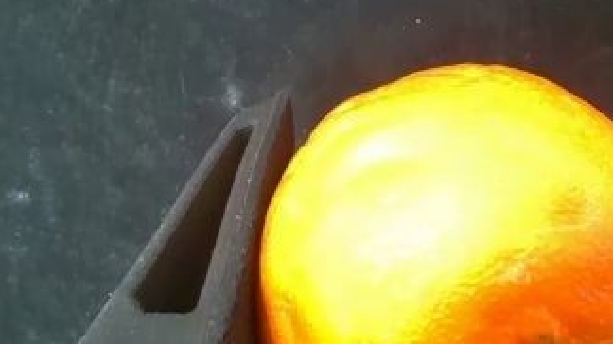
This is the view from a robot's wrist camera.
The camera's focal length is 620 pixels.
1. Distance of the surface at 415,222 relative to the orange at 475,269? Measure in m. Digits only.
0.010
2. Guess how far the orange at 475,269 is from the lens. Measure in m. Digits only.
0.072
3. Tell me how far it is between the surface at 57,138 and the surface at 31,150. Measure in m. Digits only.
0.006
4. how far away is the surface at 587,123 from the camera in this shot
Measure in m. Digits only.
0.083
